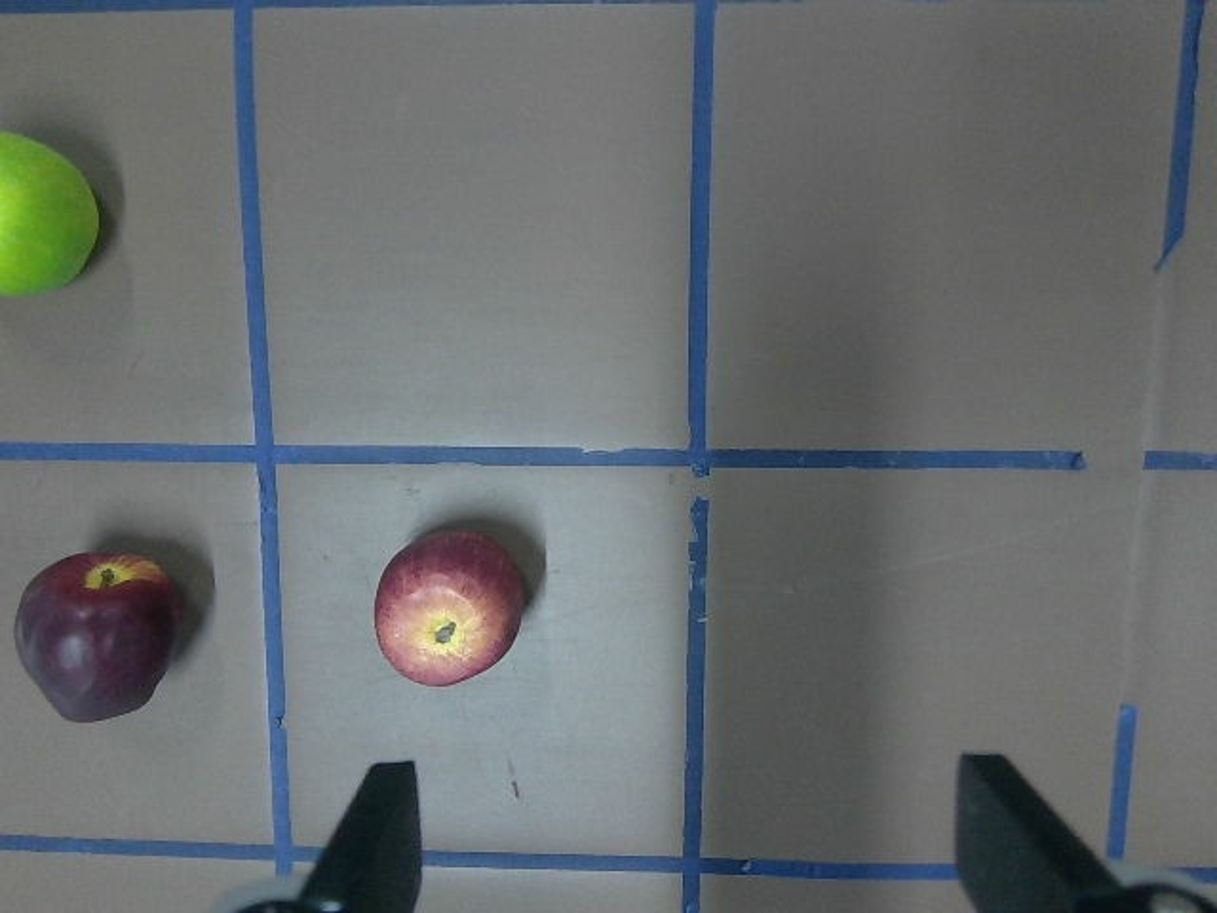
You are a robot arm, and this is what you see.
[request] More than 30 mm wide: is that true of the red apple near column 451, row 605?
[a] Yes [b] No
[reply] a
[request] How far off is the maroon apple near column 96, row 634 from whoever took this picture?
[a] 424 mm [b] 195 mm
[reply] a
